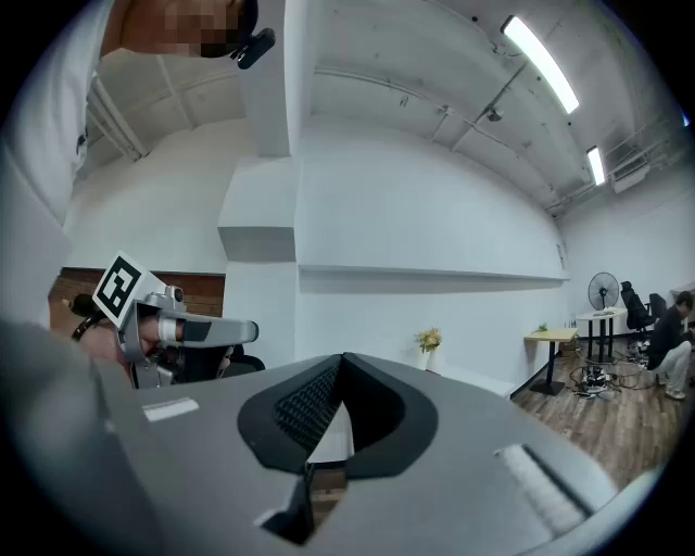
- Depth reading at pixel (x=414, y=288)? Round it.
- 118 centimetres
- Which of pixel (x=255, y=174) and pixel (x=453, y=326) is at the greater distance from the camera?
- pixel (x=453, y=326)
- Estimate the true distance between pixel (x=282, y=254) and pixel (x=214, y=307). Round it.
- 62 centimetres
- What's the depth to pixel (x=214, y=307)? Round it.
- 90 centimetres
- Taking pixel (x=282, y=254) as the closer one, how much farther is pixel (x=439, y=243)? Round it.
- 27 centimetres
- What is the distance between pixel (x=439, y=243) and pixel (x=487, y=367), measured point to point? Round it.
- 131 centimetres
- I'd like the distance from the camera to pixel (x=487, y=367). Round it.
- 116 centimetres
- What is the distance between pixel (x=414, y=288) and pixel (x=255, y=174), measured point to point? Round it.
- 130 centimetres
